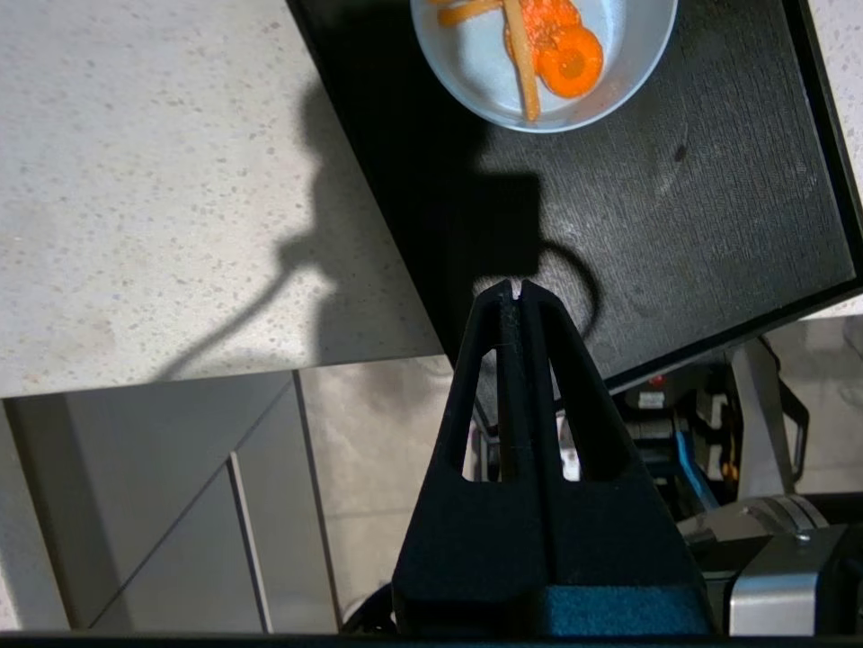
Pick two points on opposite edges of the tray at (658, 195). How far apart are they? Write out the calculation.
True span ≈ 27.0 cm
Endpoints: (373, 195), (857, 195)
Span in the image = 857 - 373 = 484 px
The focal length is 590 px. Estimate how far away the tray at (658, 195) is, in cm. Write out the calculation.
Distance from the camera = focal length * true span / span in the image = 590 * 27.0 / 484 = 32.9 cm
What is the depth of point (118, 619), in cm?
50.4
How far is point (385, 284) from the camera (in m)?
0.340
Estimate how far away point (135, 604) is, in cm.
53.7
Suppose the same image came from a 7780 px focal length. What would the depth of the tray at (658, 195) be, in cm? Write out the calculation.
Distance from the camera = focal length * true span / span in the image = 7780 * 27.0 / 484 = 434.0 cm
